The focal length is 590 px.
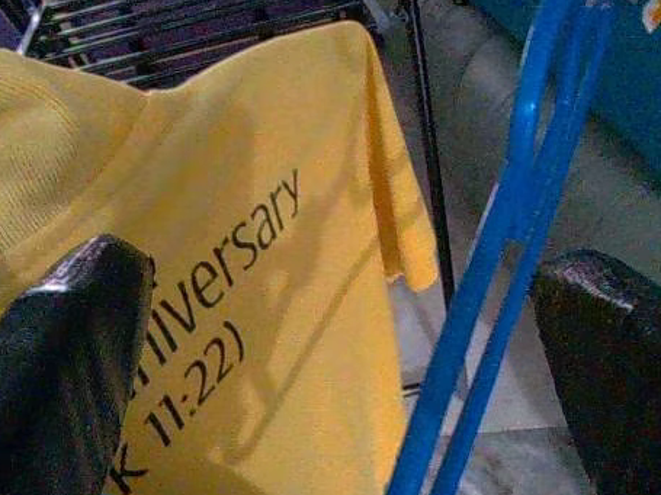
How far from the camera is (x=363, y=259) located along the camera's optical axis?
0.385m

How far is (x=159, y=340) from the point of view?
0.787 ft

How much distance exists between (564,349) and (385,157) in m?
0.302

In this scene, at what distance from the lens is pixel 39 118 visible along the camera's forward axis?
16.0 cm

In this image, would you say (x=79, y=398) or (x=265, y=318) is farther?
(x=265, y=318)

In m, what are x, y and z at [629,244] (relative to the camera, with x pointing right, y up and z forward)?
(0.280, 0.002, 0.552)

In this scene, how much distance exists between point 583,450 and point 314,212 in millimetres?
254

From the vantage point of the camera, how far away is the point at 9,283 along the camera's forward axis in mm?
163

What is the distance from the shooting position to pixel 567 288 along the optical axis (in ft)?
0.300

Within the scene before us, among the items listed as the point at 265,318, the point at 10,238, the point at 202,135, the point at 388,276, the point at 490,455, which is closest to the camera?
the point at 10,238

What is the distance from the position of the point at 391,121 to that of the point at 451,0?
24.14 inches

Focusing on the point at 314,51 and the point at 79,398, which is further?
the point at 314,51

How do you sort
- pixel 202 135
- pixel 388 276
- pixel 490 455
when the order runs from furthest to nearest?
pixel 490 455
pixel 388 276
pixel 202 135

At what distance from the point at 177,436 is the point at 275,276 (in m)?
0.095

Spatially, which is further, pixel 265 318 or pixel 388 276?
pixel 388 276

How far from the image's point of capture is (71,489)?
0.069 m

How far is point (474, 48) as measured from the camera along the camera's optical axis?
833 mm

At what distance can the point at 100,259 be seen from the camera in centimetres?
8.6

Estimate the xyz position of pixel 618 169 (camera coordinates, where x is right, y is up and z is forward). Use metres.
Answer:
(0.285, 0.077, 0.586)

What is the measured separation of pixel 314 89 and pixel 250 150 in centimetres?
6.3

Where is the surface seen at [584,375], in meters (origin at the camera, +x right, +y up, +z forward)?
(0.037, -0.019, 0.086)

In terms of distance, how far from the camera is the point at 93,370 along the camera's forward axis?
0.243 ft

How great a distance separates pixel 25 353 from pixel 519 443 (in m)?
0.852
